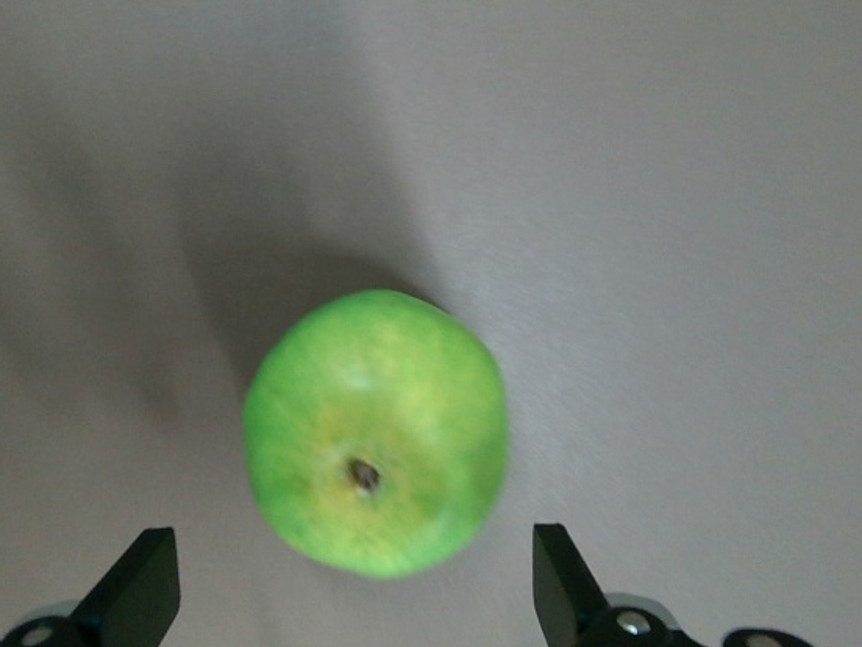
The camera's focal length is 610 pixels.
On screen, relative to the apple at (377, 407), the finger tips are lower.
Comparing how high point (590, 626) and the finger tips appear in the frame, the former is lower.
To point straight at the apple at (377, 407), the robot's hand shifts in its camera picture up.
